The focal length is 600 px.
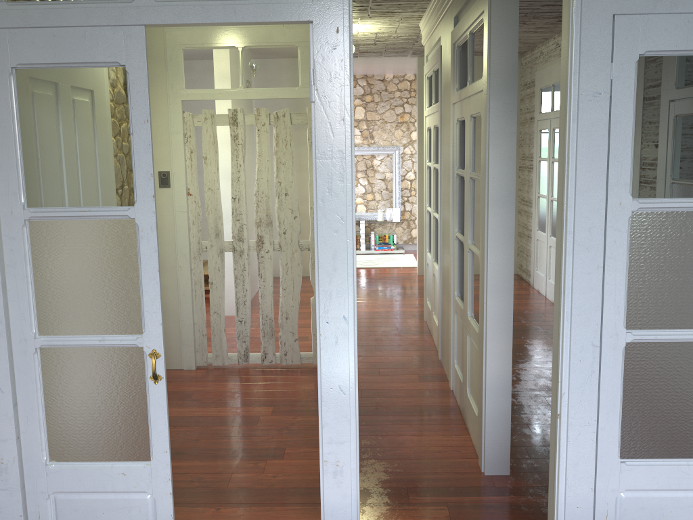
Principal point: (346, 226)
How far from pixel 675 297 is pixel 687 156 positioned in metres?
0.45

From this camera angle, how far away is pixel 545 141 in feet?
23.1

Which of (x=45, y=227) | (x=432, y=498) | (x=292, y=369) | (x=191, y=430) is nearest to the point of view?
(x=45, y=227)

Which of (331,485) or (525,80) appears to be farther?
(525,80)

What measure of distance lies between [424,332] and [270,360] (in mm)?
1643

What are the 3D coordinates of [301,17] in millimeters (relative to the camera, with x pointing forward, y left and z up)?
(1832, 138, 637)

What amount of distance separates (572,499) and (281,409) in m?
2.48

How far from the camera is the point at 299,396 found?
4.38 m

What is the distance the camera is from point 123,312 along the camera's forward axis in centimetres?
199

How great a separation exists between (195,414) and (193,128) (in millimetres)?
2166

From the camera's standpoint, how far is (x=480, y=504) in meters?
3.03

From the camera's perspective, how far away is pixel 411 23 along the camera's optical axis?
5.86 m

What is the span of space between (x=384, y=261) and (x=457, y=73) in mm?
5588

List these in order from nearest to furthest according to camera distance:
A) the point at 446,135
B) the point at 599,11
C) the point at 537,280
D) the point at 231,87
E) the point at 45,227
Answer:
the point at 599,11 → the point at 45,227 → the point at 446,135 → the point at 231,87 → the point at 537,280

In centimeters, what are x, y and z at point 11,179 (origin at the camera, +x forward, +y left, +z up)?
(193, 108, 15)

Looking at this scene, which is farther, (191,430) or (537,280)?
(537,280)

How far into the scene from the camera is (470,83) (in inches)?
143

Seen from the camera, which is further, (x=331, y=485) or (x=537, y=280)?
(x=537, y=280)

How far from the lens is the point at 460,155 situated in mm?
4128

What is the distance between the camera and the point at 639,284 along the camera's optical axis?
194 cm

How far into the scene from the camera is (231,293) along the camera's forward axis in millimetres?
6498

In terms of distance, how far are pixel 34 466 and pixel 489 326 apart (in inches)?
85.2

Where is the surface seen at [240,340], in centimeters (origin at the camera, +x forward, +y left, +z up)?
(495, 88, -94)
